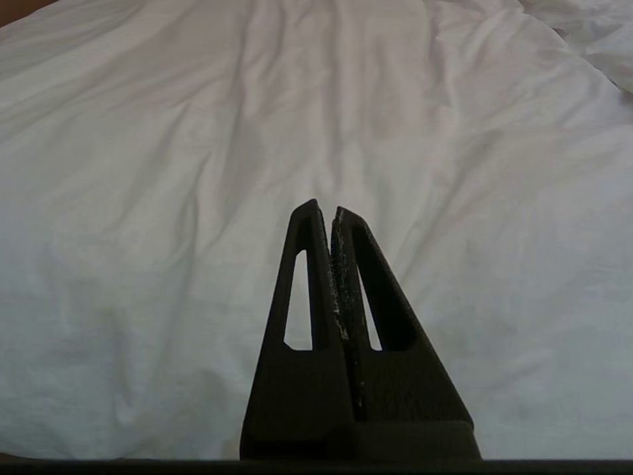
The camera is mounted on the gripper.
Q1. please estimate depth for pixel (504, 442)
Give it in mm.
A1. ~355 mm

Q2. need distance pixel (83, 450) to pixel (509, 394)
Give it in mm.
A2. ~413 mm

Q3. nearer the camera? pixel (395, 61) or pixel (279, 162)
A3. Pixel (279, 162)

